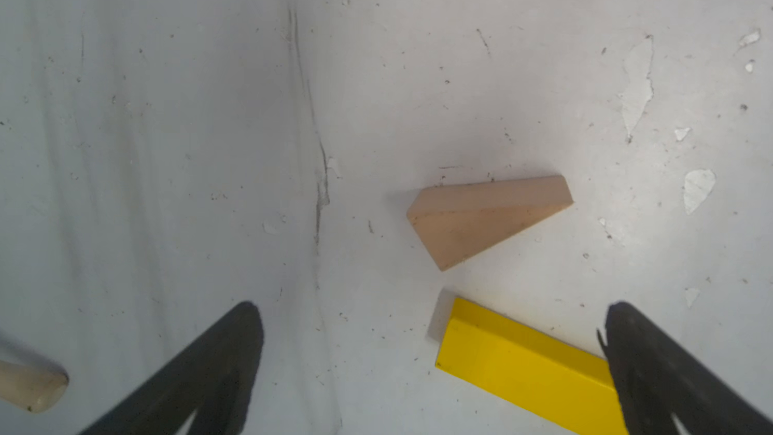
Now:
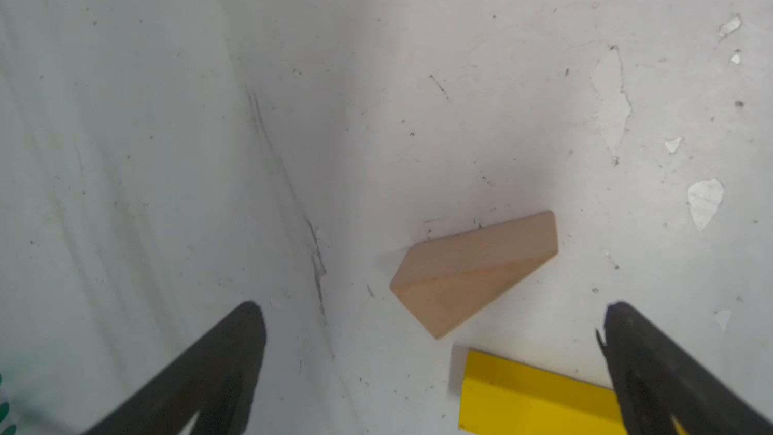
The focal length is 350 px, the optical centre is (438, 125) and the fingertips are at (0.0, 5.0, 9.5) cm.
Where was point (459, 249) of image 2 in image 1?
[474, 194]
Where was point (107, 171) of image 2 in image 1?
[111, 62]
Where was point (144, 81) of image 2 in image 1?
out of view
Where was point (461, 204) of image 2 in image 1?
[479, 156]
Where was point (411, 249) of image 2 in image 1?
[422, 191]
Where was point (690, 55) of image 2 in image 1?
[712, 56]
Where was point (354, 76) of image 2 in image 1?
[403, 15]
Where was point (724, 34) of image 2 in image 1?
[744, 44]
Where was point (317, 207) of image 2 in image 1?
[335, 136]
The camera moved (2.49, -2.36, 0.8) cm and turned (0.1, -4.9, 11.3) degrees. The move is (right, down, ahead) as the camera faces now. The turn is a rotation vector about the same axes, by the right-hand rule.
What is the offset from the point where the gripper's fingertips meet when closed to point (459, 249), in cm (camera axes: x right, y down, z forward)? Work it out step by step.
In image 1: (474, 194)
Lens distortion: small
Corrected for the turn = (474, 194) rotated by (-0.1, 4.9, -11.3) degrees = (518, 184)
Disparity in y = 184 - 249 = -65 px
Pixels from centre = 184 - 125 = 59 px
Depth = (focal length × move down - pixels from centre × move ahead) / disparity = (350 × (-2.36) - 59 × 0.8) / (-65) = (-826 - 47.2) / (-65) = -873.2 / (-65) = 13.4 cm
Right of the camera ≈ 0.8 cm
Down from the camera ≈ 4.5 cm
Offset = (right, down, depth) - fingertips = (0.8, 4.5, 13.4) - (0.0, 5.0, 9.5) = (0.8, -0.5, 3.9) cm
Between the fingers? no
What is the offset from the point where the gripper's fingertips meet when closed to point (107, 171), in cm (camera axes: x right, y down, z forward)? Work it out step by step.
In image 1: (111, 62)
Lens distortion: small
Corrected for the turn = (111, 62) rotated by (-0.1, 4.9, -11.3) degrees = (158, 125)
Disparity in x = 158 - 107 = 51 px
Pixels from centre = 158 - 438 = -280 px
Depth = (focal length × move right - pixels from centre × move ahead) / disparity = (350 × 2.49 - (-280) × 0.8) / 51 = (871.5 - (-224)) / 51 = 1095.5 / 51 = 21.5 cm
Right of the camera ≈ -20.4 cm
Down from the camera ≈ 2.7 cm
Offset = (right, down, depth) - fingertips = (-20.4, 2.7, 21.5) - (0.0, 5.0, 9.5) = (-20.4, -2.3, 12.0) cm
Between the fingers? no
